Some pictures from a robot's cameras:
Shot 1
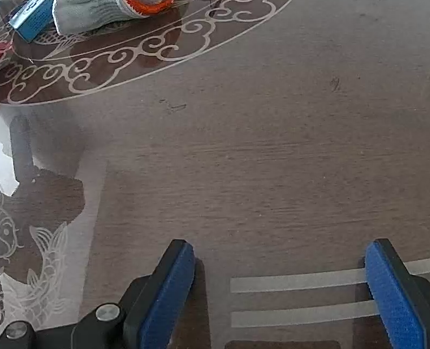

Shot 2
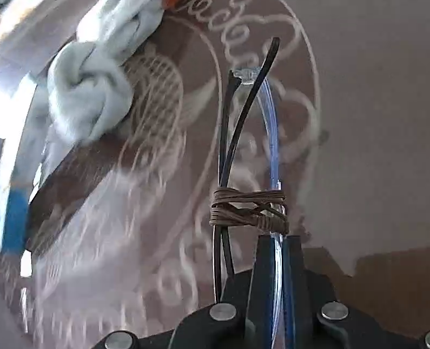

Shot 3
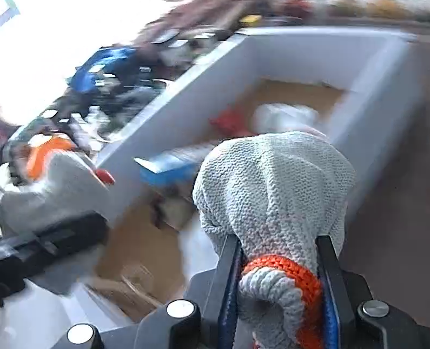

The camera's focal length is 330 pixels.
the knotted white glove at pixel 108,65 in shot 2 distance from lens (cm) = 21.6
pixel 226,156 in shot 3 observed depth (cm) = 14.9
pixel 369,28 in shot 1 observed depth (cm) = 19.9
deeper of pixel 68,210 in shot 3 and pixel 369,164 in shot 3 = pixel 369,164 in shot 3
